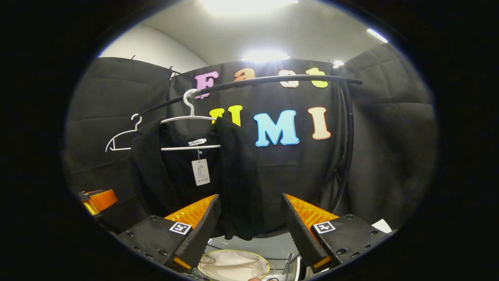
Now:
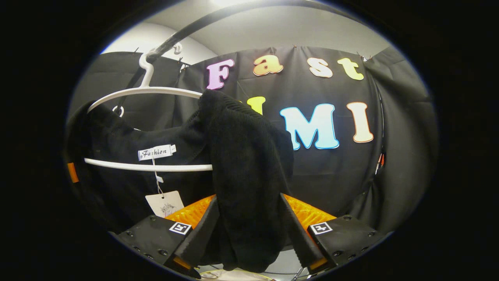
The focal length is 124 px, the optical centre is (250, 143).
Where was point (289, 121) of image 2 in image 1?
[260, 124]
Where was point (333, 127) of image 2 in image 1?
[294, 128]
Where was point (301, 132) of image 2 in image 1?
[270, 132]
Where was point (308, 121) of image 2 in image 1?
[275, 123]
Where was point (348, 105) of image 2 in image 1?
[309, 110]
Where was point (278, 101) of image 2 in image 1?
[252, 108]
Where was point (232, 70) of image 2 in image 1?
[216, 81]
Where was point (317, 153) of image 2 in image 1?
[282, 148]
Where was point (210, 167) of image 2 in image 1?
[219, 146]
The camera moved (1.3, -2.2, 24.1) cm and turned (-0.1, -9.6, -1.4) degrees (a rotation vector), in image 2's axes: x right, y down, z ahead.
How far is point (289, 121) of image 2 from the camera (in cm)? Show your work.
In image 1: (260, 124)
Lens distortion: small
Without the rotation = (260, 124) rotated by (0.1, 9.6, 1.4) degrees = (282, 124)
Disparity in x = 282 - 289 = -7 px, too small to triangulate
Depth by eye: about 71.3 cm
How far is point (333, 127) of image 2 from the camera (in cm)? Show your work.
In image 1: (294, 128)
Lens distortion: too large to triangulate
Depth by eye: about 62.4 cm
